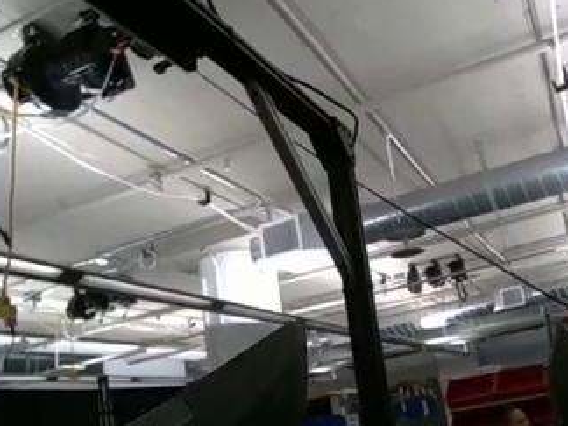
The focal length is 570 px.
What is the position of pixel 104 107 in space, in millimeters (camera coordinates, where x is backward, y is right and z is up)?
(-3314, -951, 564)

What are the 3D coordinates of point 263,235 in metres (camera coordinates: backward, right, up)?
(-4.599, -0.138, -0.188)

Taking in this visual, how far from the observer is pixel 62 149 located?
3.582m

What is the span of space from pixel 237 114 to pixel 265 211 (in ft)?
4.262

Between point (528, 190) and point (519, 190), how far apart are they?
54 millimetres

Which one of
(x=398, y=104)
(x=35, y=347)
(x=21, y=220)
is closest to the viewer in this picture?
(x=398, y=104)

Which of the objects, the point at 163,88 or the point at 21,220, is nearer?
the point at 163,88

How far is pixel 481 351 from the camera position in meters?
5.472

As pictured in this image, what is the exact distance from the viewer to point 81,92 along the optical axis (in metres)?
2.648

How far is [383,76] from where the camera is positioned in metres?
3.042

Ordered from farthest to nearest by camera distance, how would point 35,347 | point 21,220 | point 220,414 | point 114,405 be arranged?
1. point 35,347
2. point 21,220
3. point 114,405
4. point 220,414

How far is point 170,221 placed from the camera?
15.377ft

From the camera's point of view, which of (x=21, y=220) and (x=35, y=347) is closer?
(x=21, y=220)

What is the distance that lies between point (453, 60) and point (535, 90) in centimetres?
63.1

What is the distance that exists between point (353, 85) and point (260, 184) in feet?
4.347

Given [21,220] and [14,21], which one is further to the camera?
[21,220]

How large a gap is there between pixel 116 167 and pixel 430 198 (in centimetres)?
204.1

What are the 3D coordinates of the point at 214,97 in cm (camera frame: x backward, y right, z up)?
(-325.9, -35.9, 62.9)

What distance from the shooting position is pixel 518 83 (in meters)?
3.122

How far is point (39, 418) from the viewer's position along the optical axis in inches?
90.00

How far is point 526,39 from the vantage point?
2.802m

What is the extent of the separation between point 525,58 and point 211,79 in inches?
65.54

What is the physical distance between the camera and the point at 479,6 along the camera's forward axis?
2599 mm
